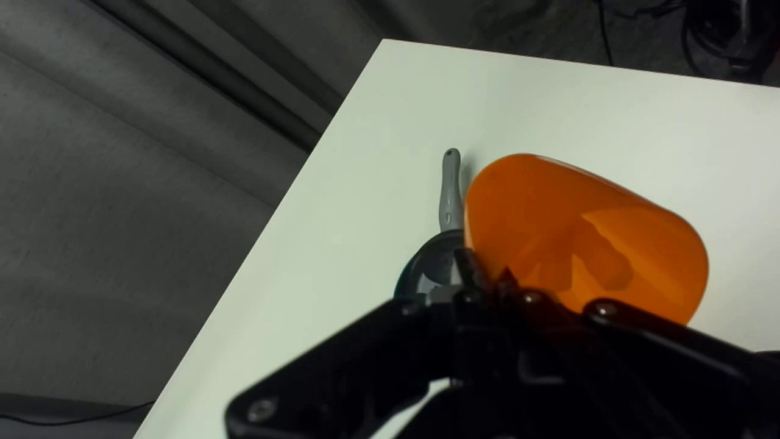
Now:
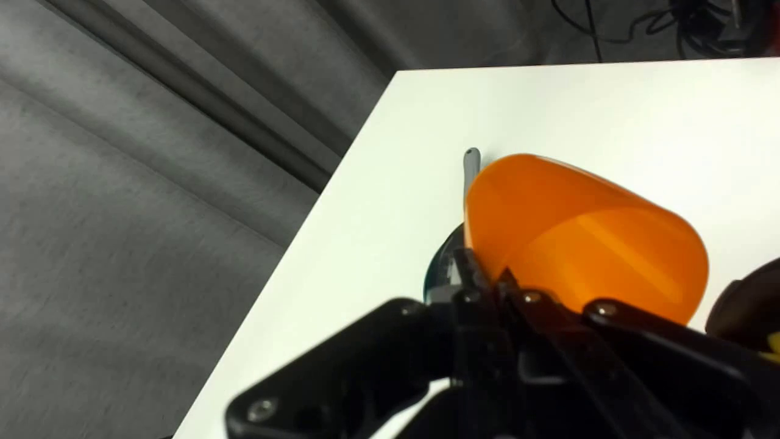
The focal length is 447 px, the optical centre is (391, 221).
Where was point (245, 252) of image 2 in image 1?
[229, 209]
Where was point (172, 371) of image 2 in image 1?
[159, 321]
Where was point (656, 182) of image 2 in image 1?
hidden
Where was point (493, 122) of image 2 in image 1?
[479, 114]
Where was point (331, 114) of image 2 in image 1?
[319, 66]
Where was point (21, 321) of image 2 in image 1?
[1, 275]
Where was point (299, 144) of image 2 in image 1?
[284, 98]
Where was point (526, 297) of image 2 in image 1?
on the gripper
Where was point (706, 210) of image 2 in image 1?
hidden
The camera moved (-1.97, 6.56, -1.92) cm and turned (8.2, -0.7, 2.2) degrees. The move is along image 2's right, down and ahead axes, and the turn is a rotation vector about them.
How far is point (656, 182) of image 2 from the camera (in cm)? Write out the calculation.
Same point in image 1: hidden, so can't triangulate
Depth by eye ≈ 36.1 cm
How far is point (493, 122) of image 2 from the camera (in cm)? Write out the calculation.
Same point in image 1: (479, 114)
Lens distortion: small
With the camera's turn undone = (479, 114) rotated by (-8.2, 0.7, -2.2) degrees = (480, 176)
Parallax in y = 176 - 122 = 54 px
Pixels from centre = 176 - 221 = -45 px
Depth = (focal length * move down - pixels from centre * move ahead) / parallax = (447 * 6.56 - (-45) * (-1.92)) / 54 = (2932.32 - 86.4) / 54 = 2845.92 / 54 = 52.7 cm
